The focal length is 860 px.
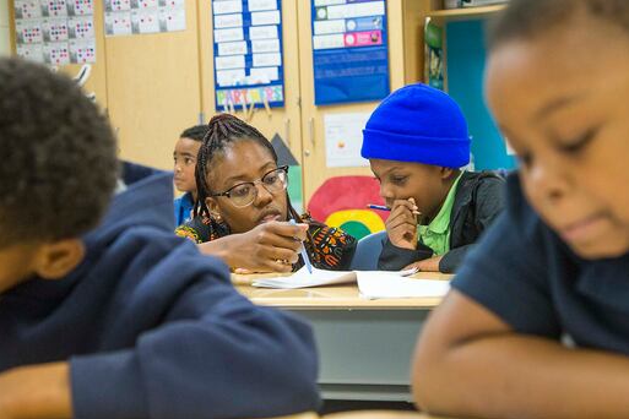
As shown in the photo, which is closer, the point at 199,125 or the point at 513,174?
the point at 513,174

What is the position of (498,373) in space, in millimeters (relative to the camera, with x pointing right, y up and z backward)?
(166, -148, -775)

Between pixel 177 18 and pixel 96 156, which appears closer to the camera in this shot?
pixel 96 156

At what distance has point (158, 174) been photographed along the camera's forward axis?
3.22 feet

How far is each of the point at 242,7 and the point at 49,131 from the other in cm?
346

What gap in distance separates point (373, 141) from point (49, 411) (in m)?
1.89

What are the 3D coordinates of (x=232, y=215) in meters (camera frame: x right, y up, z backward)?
(-0.25, -0.02, -2.58)

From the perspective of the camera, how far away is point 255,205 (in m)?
2.55

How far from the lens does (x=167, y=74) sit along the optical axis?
425cm

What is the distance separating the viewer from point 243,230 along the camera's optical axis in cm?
261

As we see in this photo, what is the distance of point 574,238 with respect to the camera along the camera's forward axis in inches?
26.8

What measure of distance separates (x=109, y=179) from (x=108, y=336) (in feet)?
0.54

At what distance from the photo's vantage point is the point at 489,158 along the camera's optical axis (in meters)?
4.24

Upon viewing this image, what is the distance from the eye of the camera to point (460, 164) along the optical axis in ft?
8.41

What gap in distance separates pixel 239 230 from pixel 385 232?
444 mm

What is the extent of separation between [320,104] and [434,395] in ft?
10.7

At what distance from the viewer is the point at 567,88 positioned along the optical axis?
63 cm

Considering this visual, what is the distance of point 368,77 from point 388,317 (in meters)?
2.22

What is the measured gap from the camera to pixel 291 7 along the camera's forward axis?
4.03 metres

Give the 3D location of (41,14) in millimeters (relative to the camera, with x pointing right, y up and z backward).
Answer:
(-1433, 1025, -4504)

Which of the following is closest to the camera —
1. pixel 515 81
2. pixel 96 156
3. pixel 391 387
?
pixel 515 81

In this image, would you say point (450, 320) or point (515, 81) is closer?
point (515, 81)

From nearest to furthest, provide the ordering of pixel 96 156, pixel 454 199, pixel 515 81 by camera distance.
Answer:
pixel 515 81, pixel 96 156, pixel 454 199
